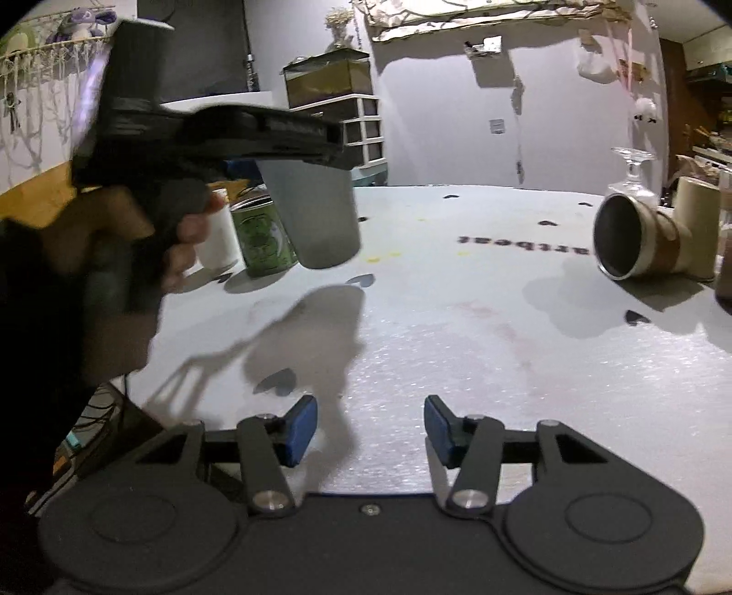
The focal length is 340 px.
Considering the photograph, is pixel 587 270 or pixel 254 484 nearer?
pixel 254 484

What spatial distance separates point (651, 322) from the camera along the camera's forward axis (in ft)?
0.681

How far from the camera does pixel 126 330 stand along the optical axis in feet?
0.404

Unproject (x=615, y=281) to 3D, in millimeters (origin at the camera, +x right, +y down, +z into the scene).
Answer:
(233, -35, 268)

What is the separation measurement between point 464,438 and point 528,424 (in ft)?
0.296

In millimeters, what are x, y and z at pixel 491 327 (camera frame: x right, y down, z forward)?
(86, 7, 239)

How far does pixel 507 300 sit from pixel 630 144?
1152 mm

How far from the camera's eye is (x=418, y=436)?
16.8 centimetres

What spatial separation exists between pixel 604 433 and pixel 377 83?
1441mm

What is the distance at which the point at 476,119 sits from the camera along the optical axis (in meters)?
1.085

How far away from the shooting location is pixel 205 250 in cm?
40.7

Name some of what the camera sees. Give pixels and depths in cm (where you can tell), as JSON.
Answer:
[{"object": "cardboard tube", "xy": [695, 214]}, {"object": "white table", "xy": [457, 343], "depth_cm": 22.9}, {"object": "upturned glass", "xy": [633, 174]}, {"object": "green can", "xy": [265, 233], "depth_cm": 35.9}, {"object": "brown sleeve", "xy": [666, 246]}]

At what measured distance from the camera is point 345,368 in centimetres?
22.3

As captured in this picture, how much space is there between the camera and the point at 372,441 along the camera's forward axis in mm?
169

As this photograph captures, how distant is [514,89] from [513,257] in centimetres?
103.9

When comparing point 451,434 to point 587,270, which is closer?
point 451,434

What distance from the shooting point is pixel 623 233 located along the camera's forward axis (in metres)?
0.264

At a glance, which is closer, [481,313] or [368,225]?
[481,313]
